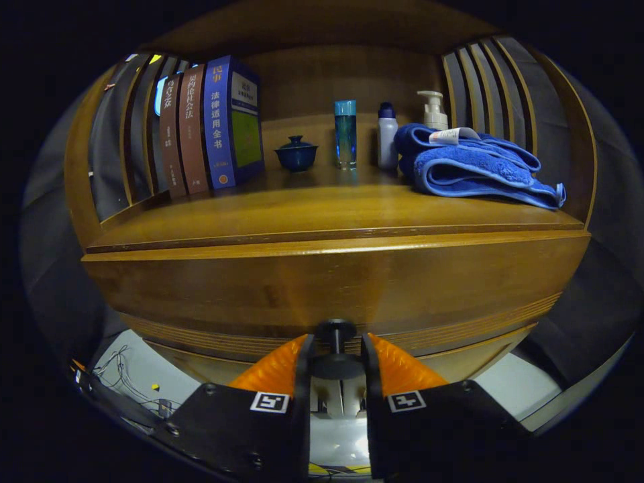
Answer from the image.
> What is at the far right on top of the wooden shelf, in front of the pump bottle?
It is a folded blue cloth that looks like a towel.
> What depth does the camera see the point at (x=343, y=204) at?
6.0 inches.
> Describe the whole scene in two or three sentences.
A fisheye view shows a wooden cabinet with an open shelf that has slatted sides. Thick books stand on the left, a dark blue lidded bowl and bottles are in the middle, and a folded blue towel lies on the right. Below, a black gripper with orange fingers is near a dark round knob on the wooden front, and cables lie on the floor at the lower left.
> Depth-wise, the point at (x=261, y=339) or the point at (x=369, y=348): which comes first?
The point at (x=369, y=348).
> What depth does the camera see the closed drawer at (x=335, y=288) at?
4.6 inches.
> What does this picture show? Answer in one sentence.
It shows a wooden shelf holding books, a small lidded bowl, some bottles and a folded blue cloth, with a gripper reaching in from below.
> At what distance from the camera does the point at (x=322, y=208) appear?
5.8 inches.
